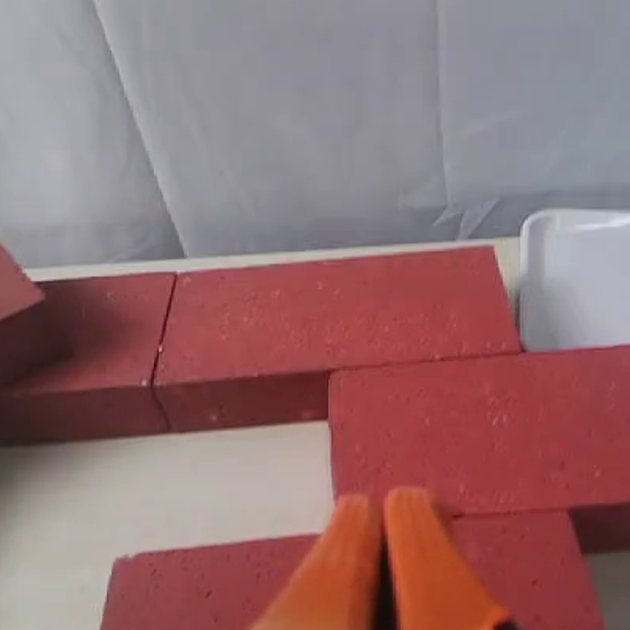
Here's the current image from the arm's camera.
[INFO] the red brick @ column 98, row 393 lateral offset from jaws: left 18cm
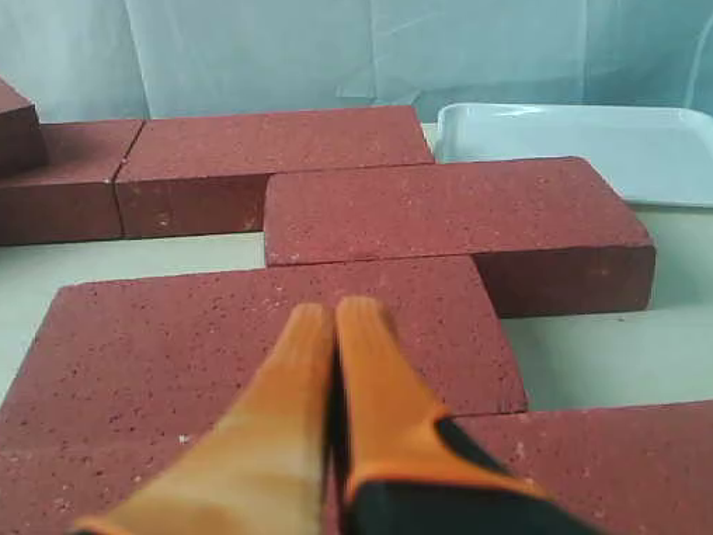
[INFO] the pushed brick @ column 134, row 358 lateral offset from jaws: left 10cm
